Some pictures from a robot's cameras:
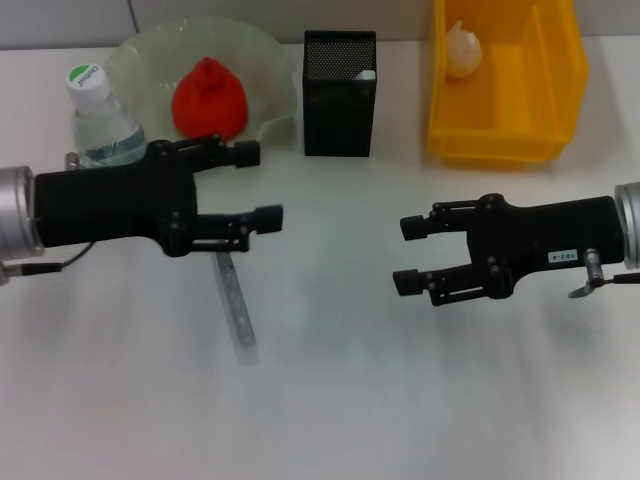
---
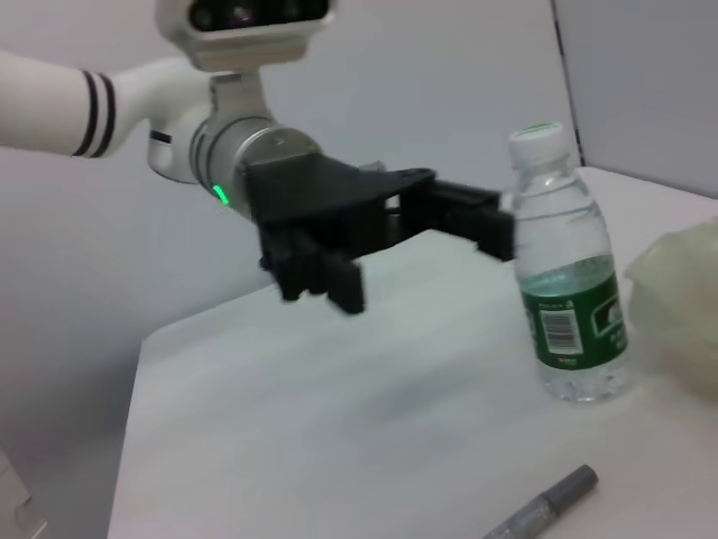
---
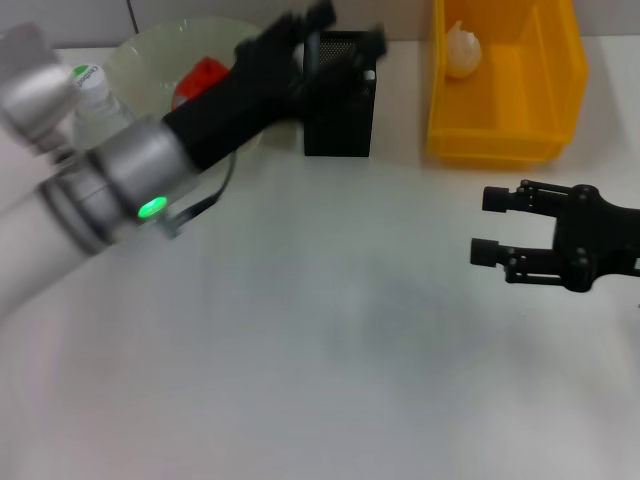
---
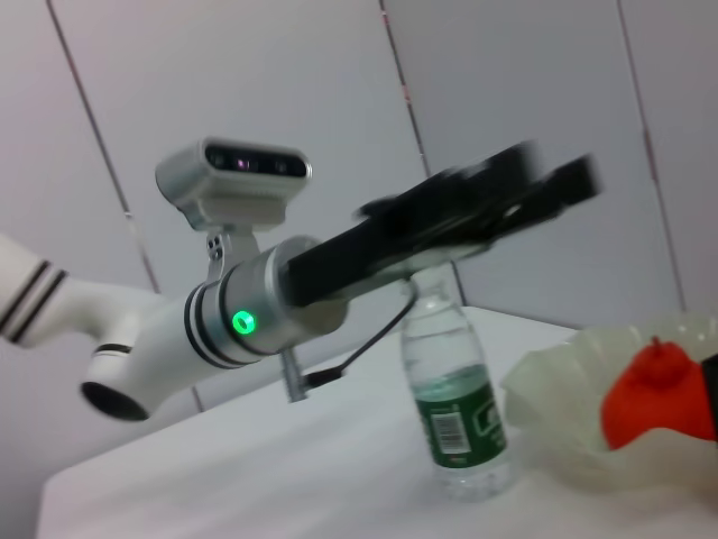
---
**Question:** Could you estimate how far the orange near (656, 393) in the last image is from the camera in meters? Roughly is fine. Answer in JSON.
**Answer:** {"estimate_m": 0.48}

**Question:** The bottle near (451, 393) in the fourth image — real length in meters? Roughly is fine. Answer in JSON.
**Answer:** {"estimate_m": 0.16}

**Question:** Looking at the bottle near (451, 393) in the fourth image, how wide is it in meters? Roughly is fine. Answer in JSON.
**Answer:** {"estimate_m": 0.06}

